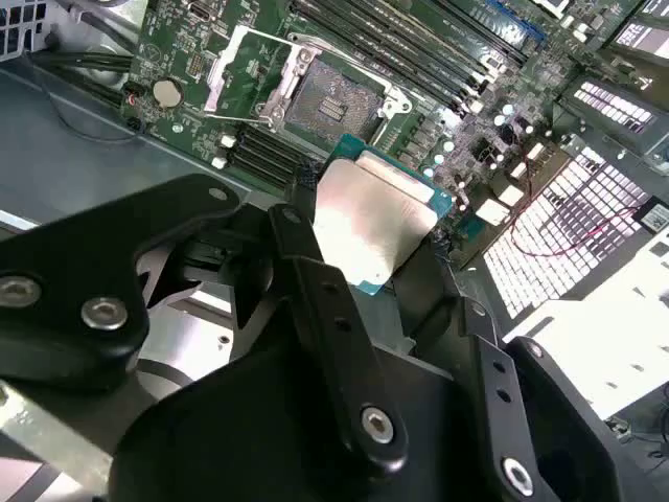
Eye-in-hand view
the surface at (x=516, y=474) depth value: 6.6 centimetres
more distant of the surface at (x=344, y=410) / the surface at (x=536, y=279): the surface at (x=536, y=279)
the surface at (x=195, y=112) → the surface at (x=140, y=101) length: 4.2 centimetres
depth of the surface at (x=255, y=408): 6.2 centimetres
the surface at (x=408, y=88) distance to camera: 30.4 centimetres
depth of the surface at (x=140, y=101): 31.4 centimetres
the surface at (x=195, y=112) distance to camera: 31.9 centimetres
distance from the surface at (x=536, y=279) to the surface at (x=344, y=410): 25.8 centimetres
